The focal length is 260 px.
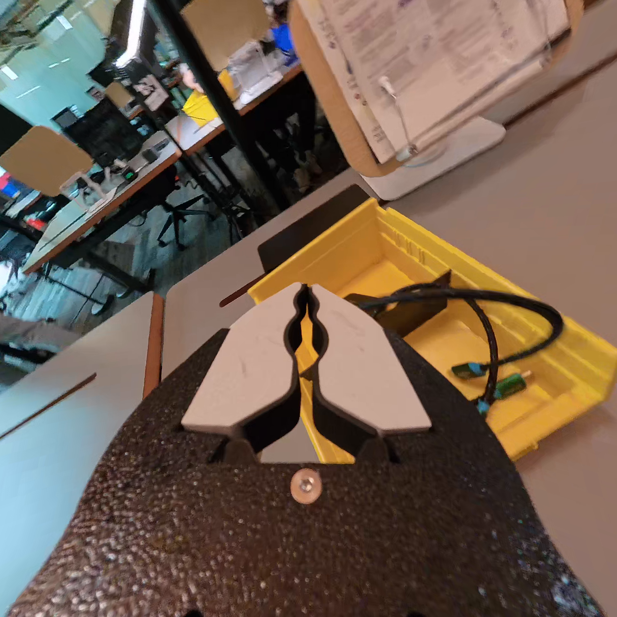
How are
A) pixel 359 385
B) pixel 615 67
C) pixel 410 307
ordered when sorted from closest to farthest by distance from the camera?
pixel 359 385, pixel 410 307, pixel 615 67

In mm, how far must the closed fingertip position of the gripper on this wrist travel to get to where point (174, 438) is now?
97

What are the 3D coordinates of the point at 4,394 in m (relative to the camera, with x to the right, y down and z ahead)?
(-0.853, 0.242, 0.726)

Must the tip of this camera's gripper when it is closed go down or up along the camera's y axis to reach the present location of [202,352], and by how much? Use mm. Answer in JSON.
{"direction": "down", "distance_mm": 25}

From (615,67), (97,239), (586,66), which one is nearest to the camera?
(615,67)

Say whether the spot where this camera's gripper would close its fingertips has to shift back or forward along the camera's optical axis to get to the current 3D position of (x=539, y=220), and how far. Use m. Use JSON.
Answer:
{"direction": "forward", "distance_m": 0.194}

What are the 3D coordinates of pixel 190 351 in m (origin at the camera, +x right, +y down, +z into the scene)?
(-0.231, 0.084, 0.509)

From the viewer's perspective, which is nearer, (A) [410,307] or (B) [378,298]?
(B) [378,298]

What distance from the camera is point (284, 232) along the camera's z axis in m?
0.57

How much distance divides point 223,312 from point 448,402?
1.644 feet

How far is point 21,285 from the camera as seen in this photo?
4.21 metres

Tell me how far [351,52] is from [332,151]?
6.618ft

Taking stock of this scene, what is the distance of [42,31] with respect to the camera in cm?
382.2

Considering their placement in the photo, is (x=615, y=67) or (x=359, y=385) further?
(x=615, y=67)

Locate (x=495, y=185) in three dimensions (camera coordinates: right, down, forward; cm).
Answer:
(28.5, -18.8, 39.5)

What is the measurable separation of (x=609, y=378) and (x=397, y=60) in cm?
40.5

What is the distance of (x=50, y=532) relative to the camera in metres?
0.41

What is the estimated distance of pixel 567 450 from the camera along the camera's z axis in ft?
0.73

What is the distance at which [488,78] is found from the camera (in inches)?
13.41

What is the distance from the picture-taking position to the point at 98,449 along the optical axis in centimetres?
44.7

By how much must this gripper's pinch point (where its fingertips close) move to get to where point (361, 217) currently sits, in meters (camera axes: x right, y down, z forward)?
(0.072, -0.113, 0.209)

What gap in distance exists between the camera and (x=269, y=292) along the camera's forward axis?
37.0 centimetres

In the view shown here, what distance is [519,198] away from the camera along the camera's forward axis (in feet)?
1.20

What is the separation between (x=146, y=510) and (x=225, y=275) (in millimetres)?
576

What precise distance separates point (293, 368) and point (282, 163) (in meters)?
2.19

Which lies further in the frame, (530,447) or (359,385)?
(530,447)

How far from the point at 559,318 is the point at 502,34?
38.9 centimetres
